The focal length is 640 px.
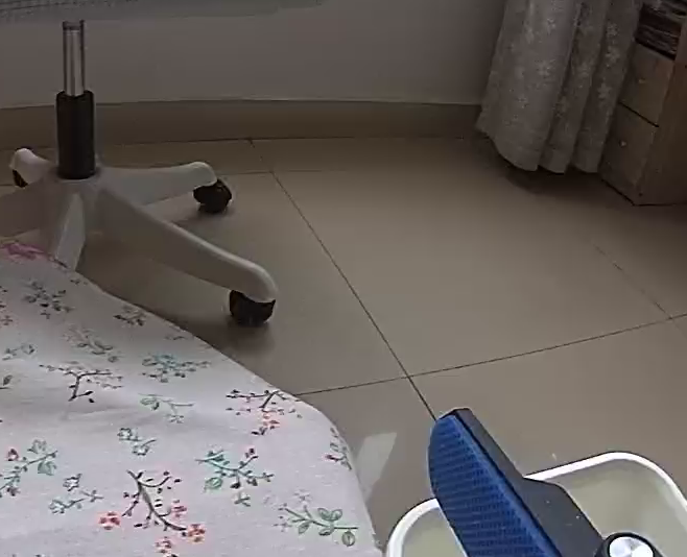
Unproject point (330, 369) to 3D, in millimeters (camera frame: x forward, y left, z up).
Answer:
(844, 15, -119)

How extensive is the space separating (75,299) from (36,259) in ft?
0.198

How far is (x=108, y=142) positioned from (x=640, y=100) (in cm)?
126.6

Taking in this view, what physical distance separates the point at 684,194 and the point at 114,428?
5.480 feet

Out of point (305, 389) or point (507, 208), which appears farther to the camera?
point (507, 208)

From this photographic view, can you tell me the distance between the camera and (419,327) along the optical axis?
96.1 cm

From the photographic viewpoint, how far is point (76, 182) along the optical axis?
2.599ft

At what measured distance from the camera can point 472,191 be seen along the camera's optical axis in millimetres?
1380

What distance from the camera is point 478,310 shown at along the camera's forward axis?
3.356 ft

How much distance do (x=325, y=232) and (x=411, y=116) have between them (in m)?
0.560

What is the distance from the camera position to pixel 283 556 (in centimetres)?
31.5

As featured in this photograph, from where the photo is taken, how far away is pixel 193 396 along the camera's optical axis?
1.340 feet

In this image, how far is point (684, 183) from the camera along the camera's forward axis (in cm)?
156.2

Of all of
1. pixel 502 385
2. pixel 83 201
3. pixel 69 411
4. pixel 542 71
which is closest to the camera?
pixel 69 411

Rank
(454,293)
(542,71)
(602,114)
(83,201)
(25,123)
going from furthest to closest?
(602,114) > (542,71) > (25,123) > (454,293) > (83,201)

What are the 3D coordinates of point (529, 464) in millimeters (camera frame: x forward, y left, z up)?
(771, -245, -231)

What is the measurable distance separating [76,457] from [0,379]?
0.250ft

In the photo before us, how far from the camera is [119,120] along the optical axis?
50.08 inches

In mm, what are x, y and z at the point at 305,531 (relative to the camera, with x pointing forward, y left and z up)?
(330, 15, -136)

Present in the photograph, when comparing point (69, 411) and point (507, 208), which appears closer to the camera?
point (69, 411)

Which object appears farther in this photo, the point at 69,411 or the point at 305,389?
the point at 305,389

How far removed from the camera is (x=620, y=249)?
1302 mm

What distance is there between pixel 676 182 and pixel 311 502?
154.9 cm
